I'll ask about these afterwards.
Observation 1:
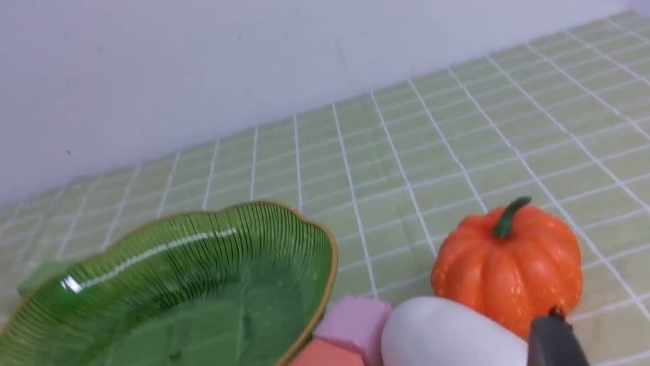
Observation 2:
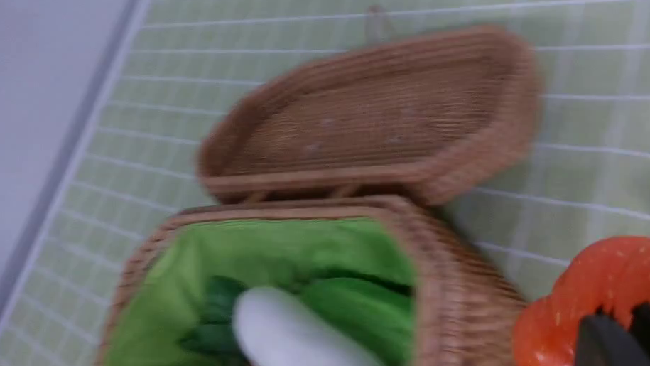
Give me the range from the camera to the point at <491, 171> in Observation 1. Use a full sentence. The camera sees the point at <491, 171> in Observation 1 at a depth of 528 millimetres.
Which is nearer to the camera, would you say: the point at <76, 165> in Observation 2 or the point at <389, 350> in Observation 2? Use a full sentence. Of the point at <76, 165> in Observation 2 and the point at <389, 350> in Observation 2, the shallower in depth is the point at <389, 350> in Observation 2.
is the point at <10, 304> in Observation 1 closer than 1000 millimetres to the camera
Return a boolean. True
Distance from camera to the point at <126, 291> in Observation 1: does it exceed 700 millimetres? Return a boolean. False
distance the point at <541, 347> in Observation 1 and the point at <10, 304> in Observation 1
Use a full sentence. The estimated distance from the point at <10, 304> in Observation 1 to the point at <541, 347> in Observation 1 is 576 millimetres.
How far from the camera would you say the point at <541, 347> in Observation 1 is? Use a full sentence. The depth of the point at <541, 347> in Observation 1 is 97 millimetres.
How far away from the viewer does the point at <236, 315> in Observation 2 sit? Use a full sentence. In camera coordinates, the point at <236, 315> in Observation 2 has a depth of 438 millimetres.
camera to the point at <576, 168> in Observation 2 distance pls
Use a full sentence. The point at <576, 168> in Observation 2 appears at a camera distance of 408 millimetres.
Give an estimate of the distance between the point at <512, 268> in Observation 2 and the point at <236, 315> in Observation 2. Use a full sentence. Between the point at <512, 268> in Observation 2 and the point at <236, 315> in Observation 2, the distance is 186 millimetres.
